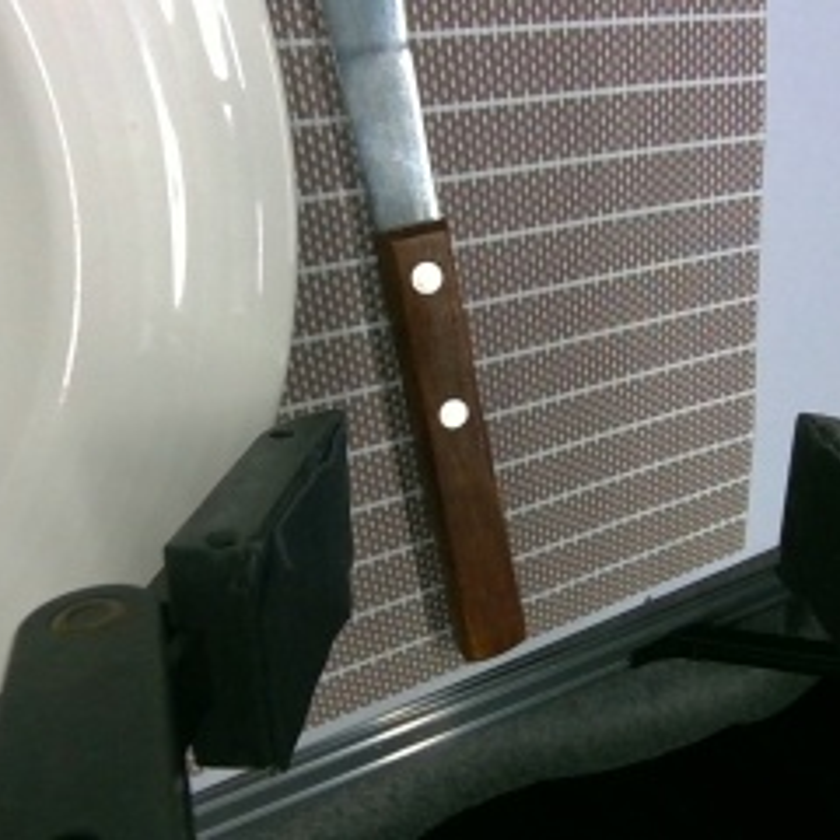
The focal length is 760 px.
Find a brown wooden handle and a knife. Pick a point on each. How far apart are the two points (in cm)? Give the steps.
Brown wooden handle: pixel (418, 271), depth ≈ 13.9 cm
Knife: pixel (449, 495), depth ≈ 15.6 cm
Difference across the image ≈ 4.3 cm
Depth difference = 15.6 − 13.9 = 1.7 cm
Distance = √(difference across the image² + depth difference²) = √(4.3² + 1.7²) = 4.6 cm
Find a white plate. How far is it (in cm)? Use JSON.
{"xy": [33, 229], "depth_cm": 9.9}
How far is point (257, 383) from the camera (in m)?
0.11
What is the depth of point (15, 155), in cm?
9.6
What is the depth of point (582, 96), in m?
0.15
